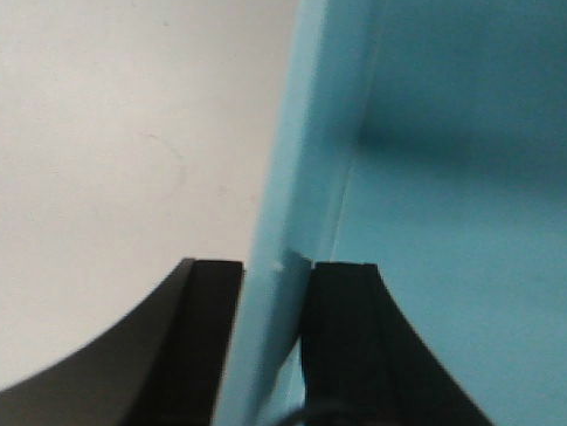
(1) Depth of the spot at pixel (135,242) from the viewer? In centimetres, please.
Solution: 24.0
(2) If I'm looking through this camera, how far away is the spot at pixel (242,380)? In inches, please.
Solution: 3.2
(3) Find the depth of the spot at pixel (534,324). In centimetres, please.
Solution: 20.2
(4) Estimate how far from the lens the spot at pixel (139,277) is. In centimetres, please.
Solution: 24.3
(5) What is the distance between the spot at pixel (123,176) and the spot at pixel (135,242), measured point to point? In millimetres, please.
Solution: 28
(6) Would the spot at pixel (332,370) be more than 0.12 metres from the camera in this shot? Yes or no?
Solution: no
